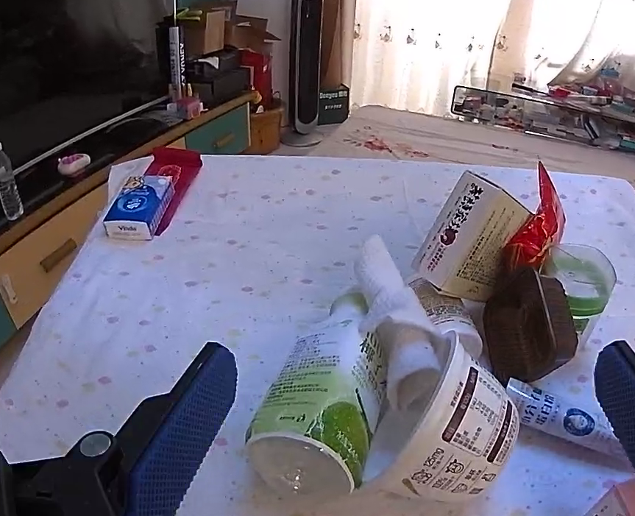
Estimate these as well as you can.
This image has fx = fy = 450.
Looking at this photo, what's the depth of the point at (129, 159)?
Answer:
It's 1.58 metres away.
I want to know how far the point at (399, 78) is from the point at (129, 159).
Answer:
Roughly 1.93 metres in a straight line.
is the camera less than 0.2 metres away from the point at (486, 207)
Answer yes or no.
Answer:
No
Determine whether the point at (318, 61) or the point at (44, 205) is closer to the camera.
Answer:
I'd say the point at (44, 205).
Camera distance of the point at (603, 273)?
Answer:
Looks like 0.28 metres.
Could you estimate how far the point at (575, 417) is from the camera?
Answer:
0.24 metres from the camera.
What's the camera depth reading for the point at (399, 78)?
Answer:
It's 2.81 metres away.
